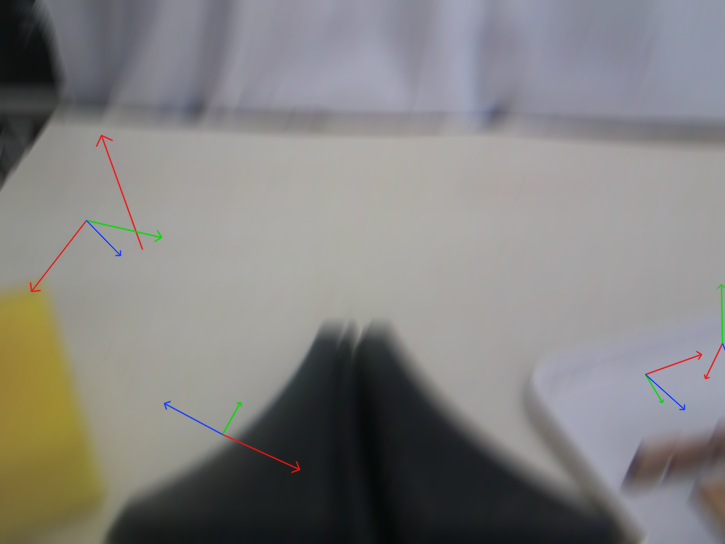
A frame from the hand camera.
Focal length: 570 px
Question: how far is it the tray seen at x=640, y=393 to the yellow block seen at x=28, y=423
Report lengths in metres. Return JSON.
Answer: {"estimate_m": 0.328}

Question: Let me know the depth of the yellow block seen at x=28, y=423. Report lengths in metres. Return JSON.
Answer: {"estimate_m": 0.252}

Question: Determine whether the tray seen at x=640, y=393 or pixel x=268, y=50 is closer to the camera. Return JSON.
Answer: {"estimate": "tray seen at x=640, y=393"}

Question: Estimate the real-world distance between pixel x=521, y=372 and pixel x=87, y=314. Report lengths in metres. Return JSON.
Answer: {"estimate_m": 0.293}

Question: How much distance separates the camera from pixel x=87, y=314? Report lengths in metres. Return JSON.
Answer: {"estimate_m": 0.394}

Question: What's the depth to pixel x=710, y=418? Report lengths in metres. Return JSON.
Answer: {"estimate_m": 0.337}

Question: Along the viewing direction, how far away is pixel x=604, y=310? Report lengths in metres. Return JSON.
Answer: {"estimate_m": 0.416}

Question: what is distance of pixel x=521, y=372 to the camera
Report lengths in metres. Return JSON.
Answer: {"estimate_m": 0.365}

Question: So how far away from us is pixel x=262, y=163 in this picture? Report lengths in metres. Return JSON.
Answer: {"estimate_m": 0.571}

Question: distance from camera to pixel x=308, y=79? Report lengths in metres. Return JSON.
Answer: {"estimate_m": 0.621}

